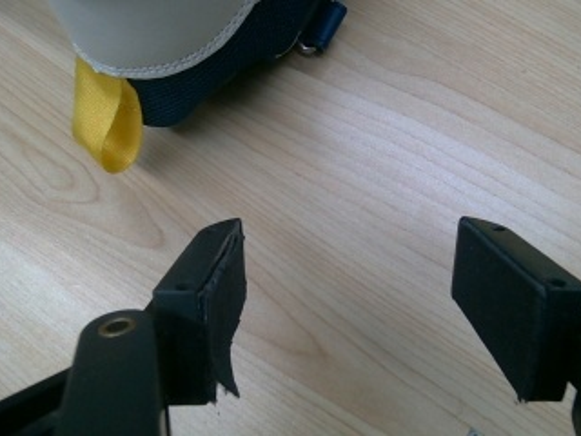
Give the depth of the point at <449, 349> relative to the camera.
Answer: 14.6 cm.
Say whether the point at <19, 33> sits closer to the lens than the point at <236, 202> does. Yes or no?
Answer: No.
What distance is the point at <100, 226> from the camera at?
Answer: 17.2 cm.
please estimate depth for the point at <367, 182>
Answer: 16.7 cm.
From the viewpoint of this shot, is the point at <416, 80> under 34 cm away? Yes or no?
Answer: Yes.
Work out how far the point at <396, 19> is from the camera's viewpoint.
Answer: 18.8 cm.
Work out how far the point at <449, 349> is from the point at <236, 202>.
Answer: 10.3 cm.
